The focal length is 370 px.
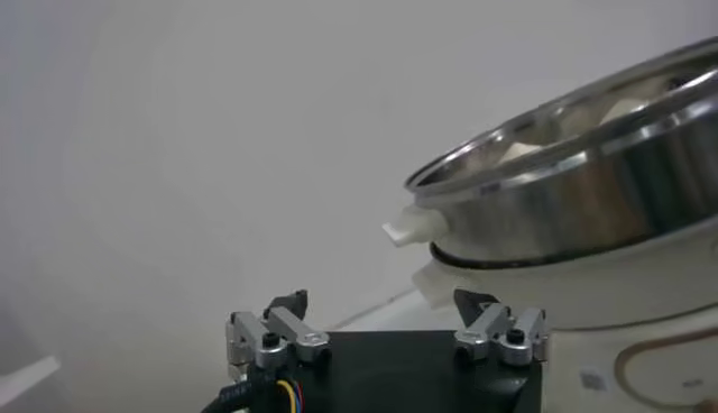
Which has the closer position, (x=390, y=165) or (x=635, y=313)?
(x=635, y=313)

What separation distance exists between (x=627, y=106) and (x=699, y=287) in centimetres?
22.9

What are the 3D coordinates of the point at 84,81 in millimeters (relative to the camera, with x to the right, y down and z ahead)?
(-456, -211, 599)

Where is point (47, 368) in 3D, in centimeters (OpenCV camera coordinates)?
(-38.9, 19.6, 45.1)

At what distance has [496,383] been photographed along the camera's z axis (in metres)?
0.136

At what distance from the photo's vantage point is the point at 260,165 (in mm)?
641

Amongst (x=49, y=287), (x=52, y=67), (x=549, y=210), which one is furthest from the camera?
(x=49, y=287)

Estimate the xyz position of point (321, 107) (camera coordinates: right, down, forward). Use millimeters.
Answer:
(-71, -177, 636)

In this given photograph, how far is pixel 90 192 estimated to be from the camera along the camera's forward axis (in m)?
0.624

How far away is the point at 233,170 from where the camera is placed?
63.9 cm

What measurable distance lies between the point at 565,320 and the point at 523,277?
0.041 meters

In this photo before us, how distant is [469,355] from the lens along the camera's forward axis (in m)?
0.153

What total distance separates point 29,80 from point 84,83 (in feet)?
0.270

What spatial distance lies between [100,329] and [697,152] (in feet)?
2.746

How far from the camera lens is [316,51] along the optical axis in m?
0.622

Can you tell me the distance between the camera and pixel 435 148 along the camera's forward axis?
660mm

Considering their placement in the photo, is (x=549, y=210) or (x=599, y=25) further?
(x=599, y=25)

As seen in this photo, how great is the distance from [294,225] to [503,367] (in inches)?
21.45

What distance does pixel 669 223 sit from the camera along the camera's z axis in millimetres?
208

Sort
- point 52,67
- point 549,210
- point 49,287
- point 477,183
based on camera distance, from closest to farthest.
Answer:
point 549,210 < point 477,183 < point 52,67 < point 49,287

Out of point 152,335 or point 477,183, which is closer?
point 477,183

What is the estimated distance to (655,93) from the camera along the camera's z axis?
37.5 cm

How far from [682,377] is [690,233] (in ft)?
0.312
